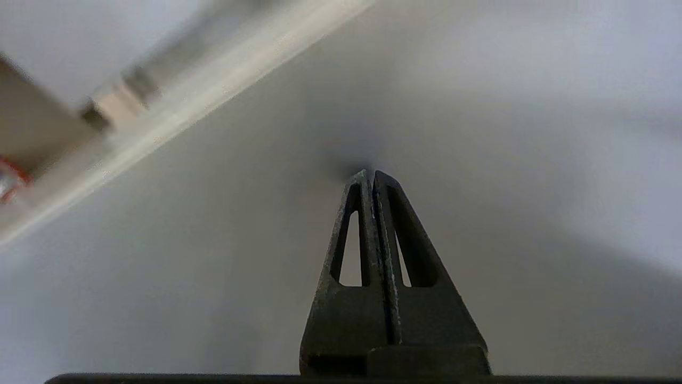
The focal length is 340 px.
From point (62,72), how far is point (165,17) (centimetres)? about 12.1 cm
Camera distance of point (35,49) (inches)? about 10.5 in
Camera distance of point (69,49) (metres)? about 0.261 m
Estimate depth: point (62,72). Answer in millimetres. about 278 mm
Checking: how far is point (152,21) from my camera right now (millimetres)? about 235 mm
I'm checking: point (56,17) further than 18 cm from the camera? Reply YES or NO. YES
